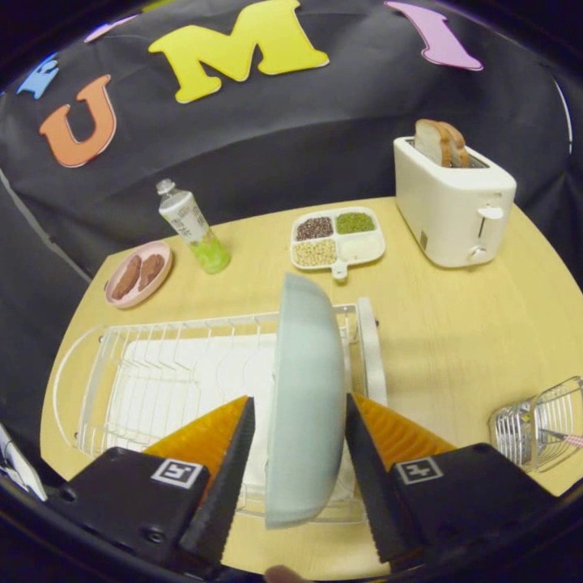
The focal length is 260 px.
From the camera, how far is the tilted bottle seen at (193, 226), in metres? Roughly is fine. 0.37m.
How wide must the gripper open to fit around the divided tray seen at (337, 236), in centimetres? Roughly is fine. 17cm.
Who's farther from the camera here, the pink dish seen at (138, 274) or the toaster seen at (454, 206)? The pink dish.
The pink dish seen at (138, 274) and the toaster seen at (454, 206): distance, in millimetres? 612mm.
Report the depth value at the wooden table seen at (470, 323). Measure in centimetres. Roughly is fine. 29cm.
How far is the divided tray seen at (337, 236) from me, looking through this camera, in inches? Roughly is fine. 17in.
